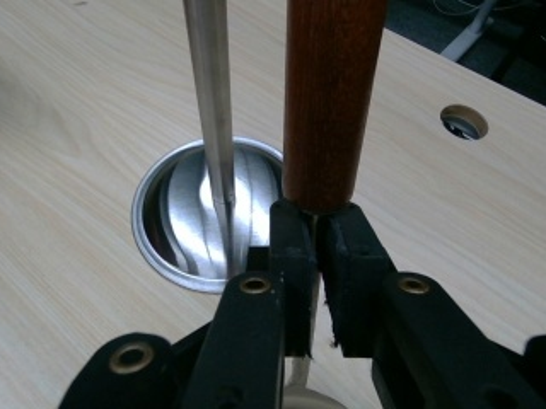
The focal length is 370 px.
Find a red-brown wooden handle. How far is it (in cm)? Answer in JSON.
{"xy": [333, 26], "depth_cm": 6.6}
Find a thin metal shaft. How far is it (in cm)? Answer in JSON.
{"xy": [210, 80], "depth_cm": 18.9}
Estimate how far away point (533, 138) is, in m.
0.372
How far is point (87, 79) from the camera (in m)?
0.372
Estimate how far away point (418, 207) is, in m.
0.321
